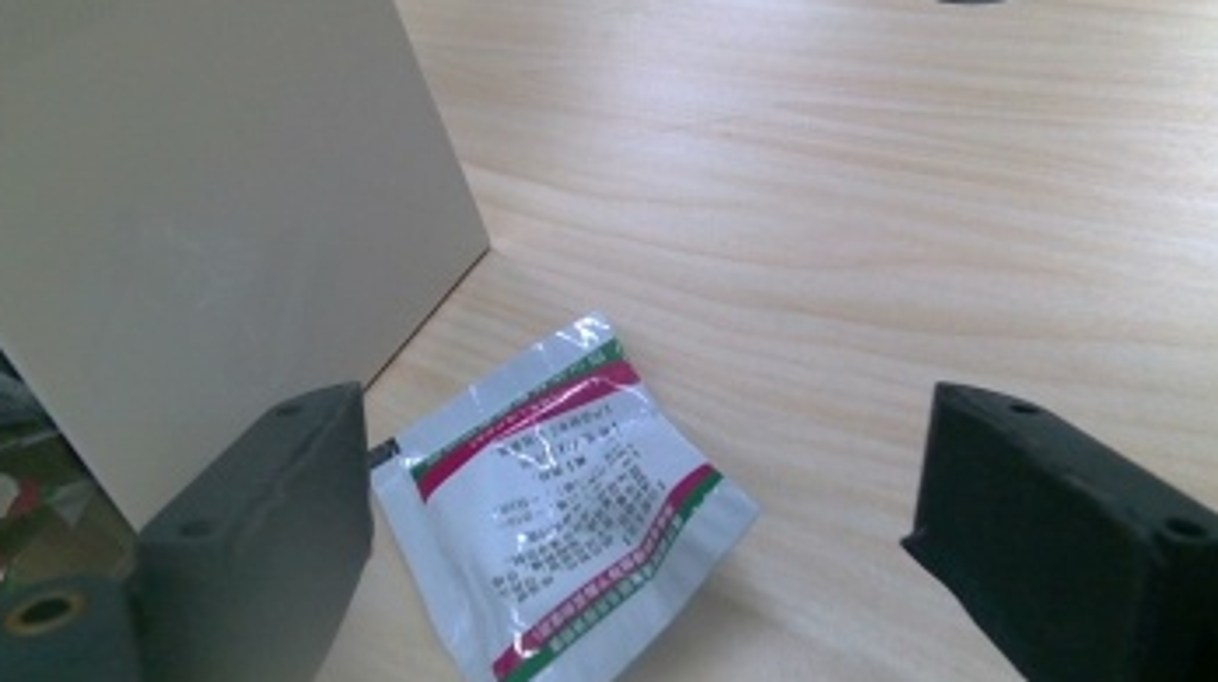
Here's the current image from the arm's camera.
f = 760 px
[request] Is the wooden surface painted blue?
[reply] No, it isn't.
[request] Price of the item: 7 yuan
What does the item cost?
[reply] 7 yuan
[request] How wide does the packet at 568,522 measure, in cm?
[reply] 7.0 cm
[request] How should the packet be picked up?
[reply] Grip it gently by its edges so it doesn't tear.
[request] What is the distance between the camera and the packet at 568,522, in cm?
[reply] 17.0 cm
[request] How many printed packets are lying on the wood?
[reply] There is one printed packet on the wood.
